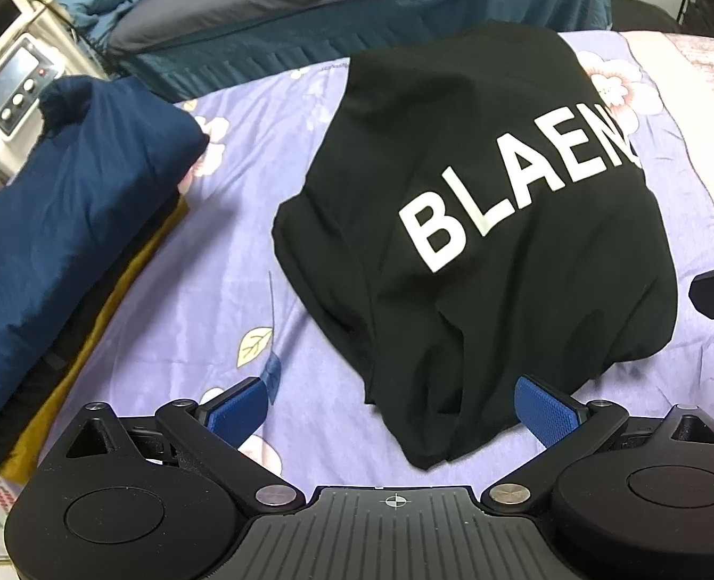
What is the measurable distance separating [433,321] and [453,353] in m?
0.030

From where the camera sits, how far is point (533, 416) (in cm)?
11.6

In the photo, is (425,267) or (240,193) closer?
(425,267)

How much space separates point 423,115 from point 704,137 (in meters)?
0.346

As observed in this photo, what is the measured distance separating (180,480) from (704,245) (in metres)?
0.428

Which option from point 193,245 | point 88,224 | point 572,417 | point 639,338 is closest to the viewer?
point 572,417

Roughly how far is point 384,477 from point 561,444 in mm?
244

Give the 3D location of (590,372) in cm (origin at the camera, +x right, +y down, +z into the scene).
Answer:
(17.2, 6.2, 25.7)

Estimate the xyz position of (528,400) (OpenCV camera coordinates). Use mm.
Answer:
(55, 37, 119)

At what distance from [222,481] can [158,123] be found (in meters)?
0.397

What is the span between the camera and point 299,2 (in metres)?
0.860

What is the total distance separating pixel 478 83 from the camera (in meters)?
0.280

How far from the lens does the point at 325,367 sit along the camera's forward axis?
13.95 inches

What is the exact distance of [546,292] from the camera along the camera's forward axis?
273 mm

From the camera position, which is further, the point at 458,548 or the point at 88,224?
the point at 88,224

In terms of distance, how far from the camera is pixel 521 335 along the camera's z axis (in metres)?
0.268

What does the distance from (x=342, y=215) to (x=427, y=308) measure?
119 millimetres

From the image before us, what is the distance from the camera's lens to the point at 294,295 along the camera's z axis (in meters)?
0.410

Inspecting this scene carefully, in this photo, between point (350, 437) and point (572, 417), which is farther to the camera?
point (350, 437)

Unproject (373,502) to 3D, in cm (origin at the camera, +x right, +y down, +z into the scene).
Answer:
(0.2, 3.7, 6.3)

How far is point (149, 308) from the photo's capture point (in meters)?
0.467

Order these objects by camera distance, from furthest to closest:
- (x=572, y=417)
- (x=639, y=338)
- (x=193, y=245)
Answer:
(x=193, y=245)
(x=639, y=338)
(x=572, y=417)

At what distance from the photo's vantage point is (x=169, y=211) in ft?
1.531
